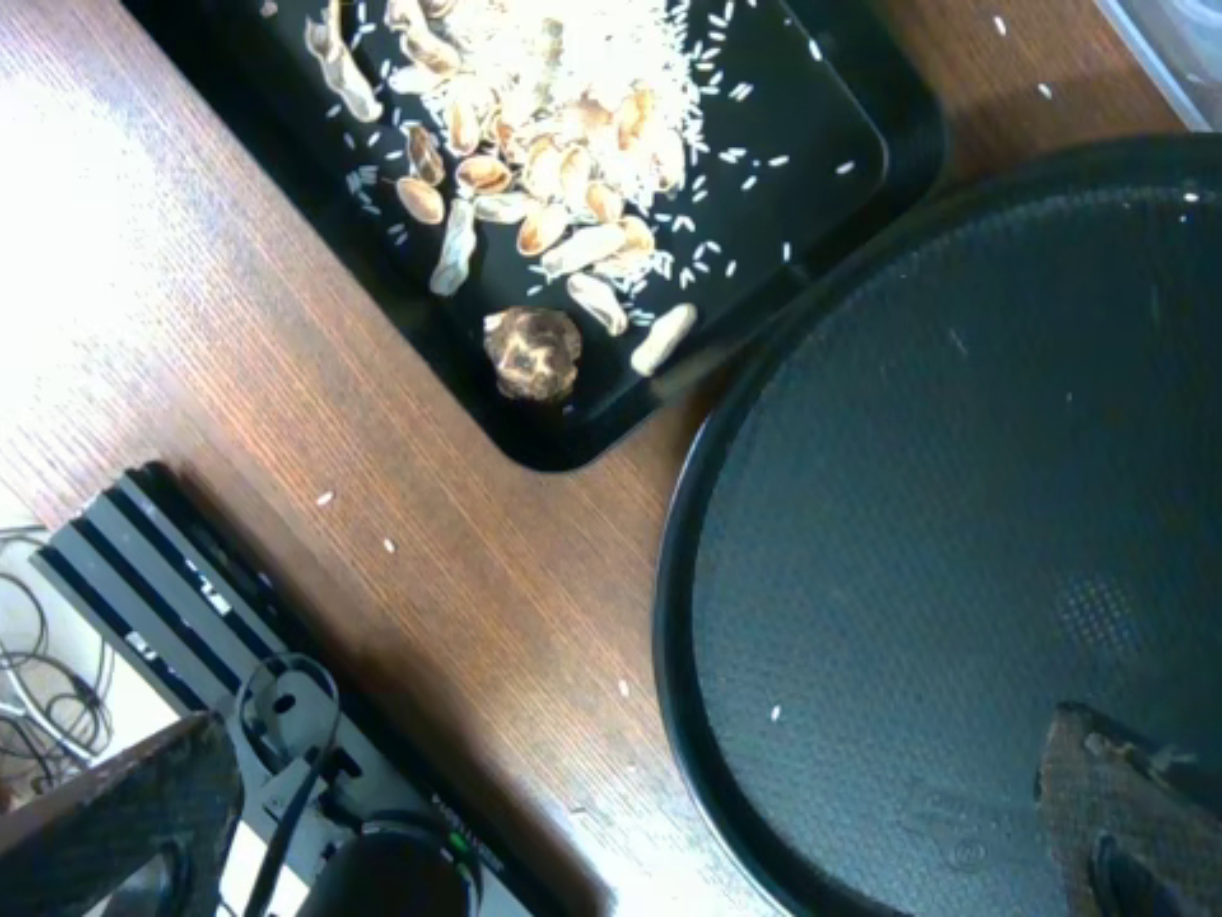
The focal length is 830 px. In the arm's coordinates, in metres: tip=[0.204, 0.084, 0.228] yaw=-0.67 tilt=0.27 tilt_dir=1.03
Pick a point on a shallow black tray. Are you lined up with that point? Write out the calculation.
Shallow black tray: at (571, 441)
Going straight down, the gripper lands at: (666, 433)
Gap right in the picture: about -0.037 m
Gap up in the picture: about -0.003 m
Picture right, in the arm's axes = (cos(yaw), sin(yaw)) = (cos(-0.67), sin(-0.67)) = (0.784, -0.621)
Picture up, in the arm's axes = (-sin(yaw), cos(yaw)) = (0.621, 0.784)
Move = gap right * picture right + gap up * picture up = -0.037 * (0.784, -0.621) + (-0.003) * (0.621, 0.784) = (-0.031, 0.021) m
New position = tip + move = (0.204, 0.084) + (-0.031, 0.021) = (0.173, 0.105) m
Distance to move = sqrt((-0.031)^2 + 0.021^2) = 0.037 m
Lined up (within 0.02 m)? 0.037 >= 0.02, so no
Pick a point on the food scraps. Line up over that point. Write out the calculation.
Food scraps: at (530, 105)
Going straight down, the gripper lands at: (666, 433)
Gap right in the picture: about -0.051 m
Gap up in the picture: about 0.123 m
Picture right, in the arm's axes = (cos(yaw), sin(yaw)) = (cos(-0.67), sin(-0.67)) = (0.784, -0.621)
Picture up, in the arm's axes = (-sin(yaw), cos(yaw)) = (0.621, 0.784)
Move = gap right * picture right + gap up * picture up = -0.051 * (0.784, -0.621) + 0.123 * (0.621, 0.784) = (0.036, 0.128) m
New position = tip + move = (0.204, 0.084) + (0.036, 0.128) = (0.240, 0.212) m
Distance to move = sqrt(0.036^2 + 0.128^2) = 0.133 m
Lined up to begin with (within 0.02 m)? 0.133 >= 0.02, so no
